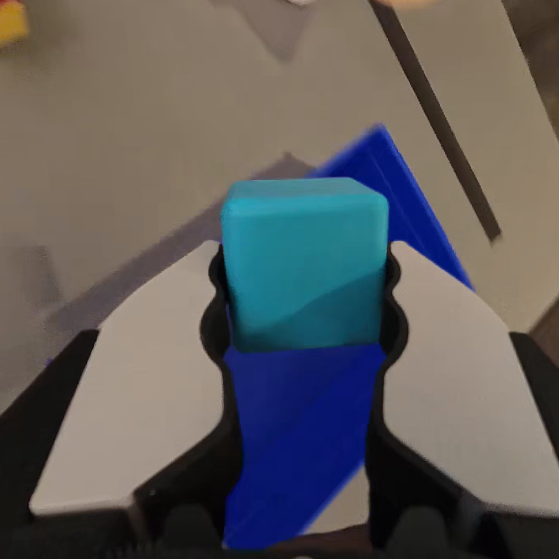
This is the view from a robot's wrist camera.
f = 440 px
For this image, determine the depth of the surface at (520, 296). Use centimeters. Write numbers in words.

fifty-five centimetres

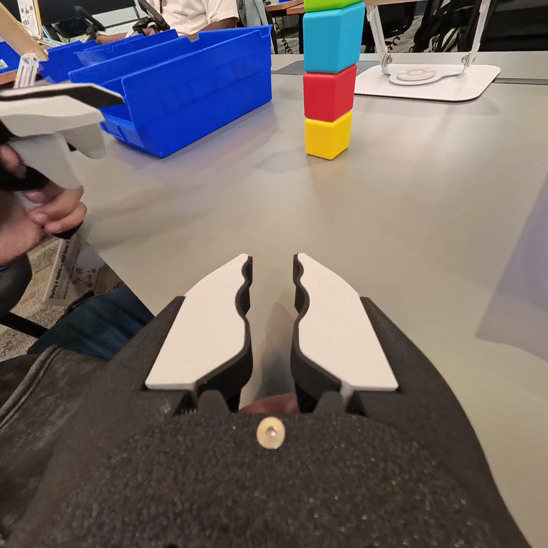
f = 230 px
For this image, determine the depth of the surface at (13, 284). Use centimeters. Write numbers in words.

twenty-four centimetres

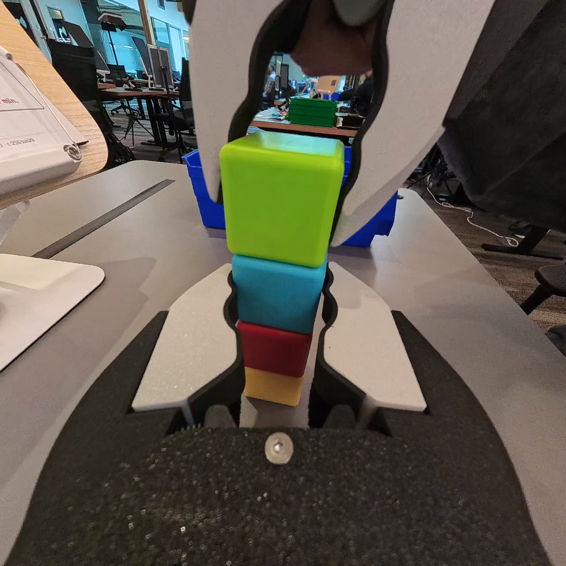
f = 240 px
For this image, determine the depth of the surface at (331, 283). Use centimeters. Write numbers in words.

eleven centimetres

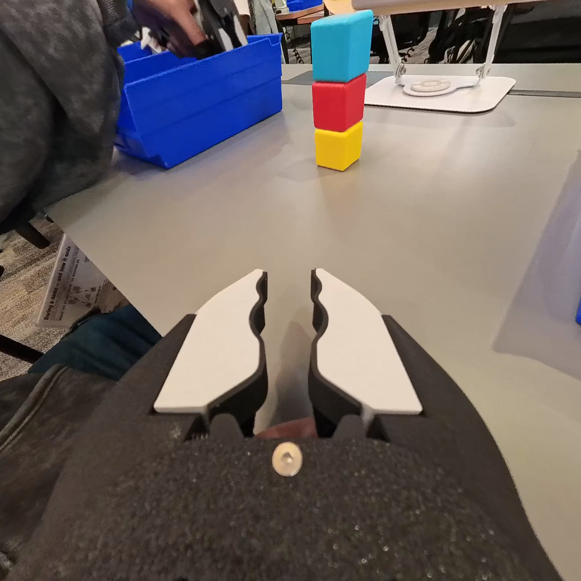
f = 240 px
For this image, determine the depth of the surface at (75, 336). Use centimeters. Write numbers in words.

thirty-five centimetres

